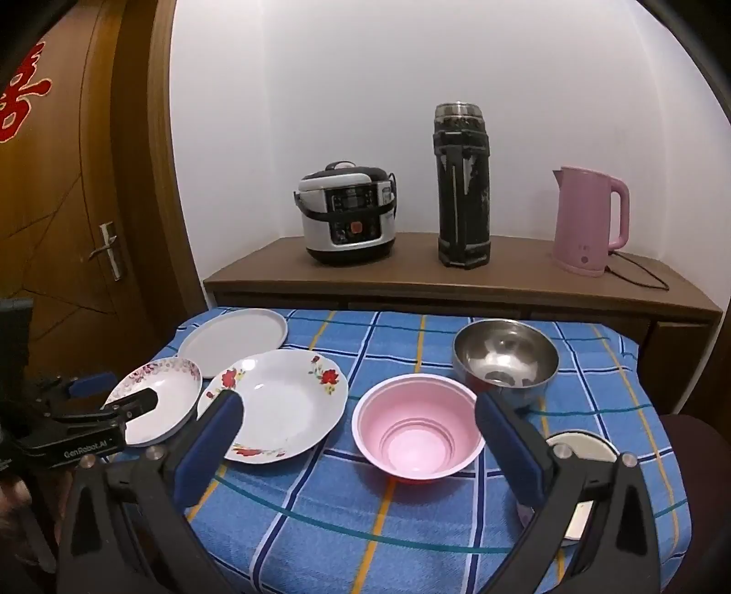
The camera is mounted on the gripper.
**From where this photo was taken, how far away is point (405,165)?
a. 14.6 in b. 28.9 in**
b. 28.9 in

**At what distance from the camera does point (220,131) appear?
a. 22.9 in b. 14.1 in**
a. 22.9 in

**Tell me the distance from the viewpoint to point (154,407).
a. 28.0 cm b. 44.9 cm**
a. 28.0 cm

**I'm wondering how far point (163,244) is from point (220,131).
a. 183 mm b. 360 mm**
b. 360 mm

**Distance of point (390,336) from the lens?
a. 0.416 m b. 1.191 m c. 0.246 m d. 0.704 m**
a. 0.416 m

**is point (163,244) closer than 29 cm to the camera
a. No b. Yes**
a. No

